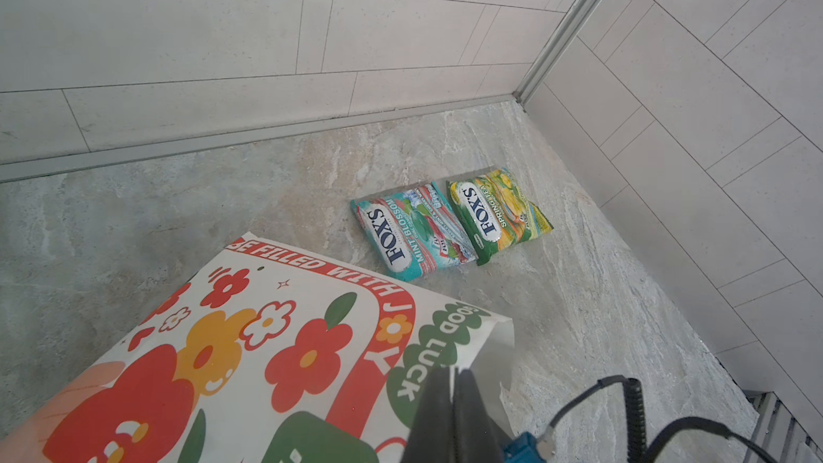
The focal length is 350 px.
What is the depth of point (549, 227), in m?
0.635
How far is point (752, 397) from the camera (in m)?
0.665
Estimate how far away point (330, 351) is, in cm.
16.4
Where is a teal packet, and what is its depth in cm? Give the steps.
Location: (414, 230)
Edge pixels: (392, 191), (436, 270)
Size in the image = √((436 − 392)² + (270 − 191)²) = 90 px
Real size ≈ 12.8 cm
Depth = focal length × real size ÷ size in the image = 350 × 12.8 ÷ 90 = 49.8 cm
